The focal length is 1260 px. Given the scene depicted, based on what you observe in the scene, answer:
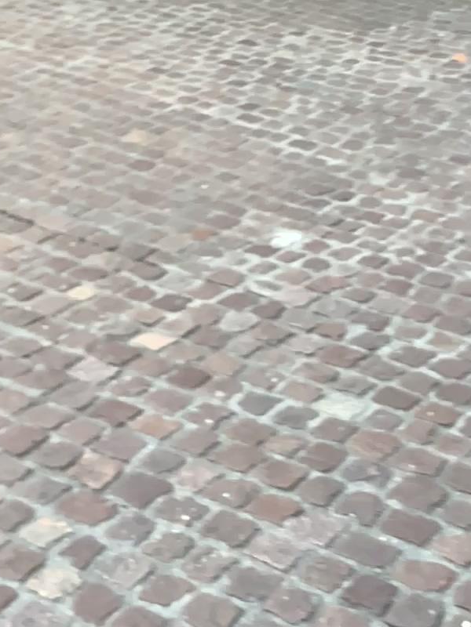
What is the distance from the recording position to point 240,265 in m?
3.62

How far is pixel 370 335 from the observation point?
3.21m

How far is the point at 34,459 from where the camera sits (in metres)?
2.71

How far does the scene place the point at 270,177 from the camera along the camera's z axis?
168 inches

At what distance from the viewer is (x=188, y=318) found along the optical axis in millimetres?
3314

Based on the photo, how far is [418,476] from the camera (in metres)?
2.62

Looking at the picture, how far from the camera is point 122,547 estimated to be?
243 cm

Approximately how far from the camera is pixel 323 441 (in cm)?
276
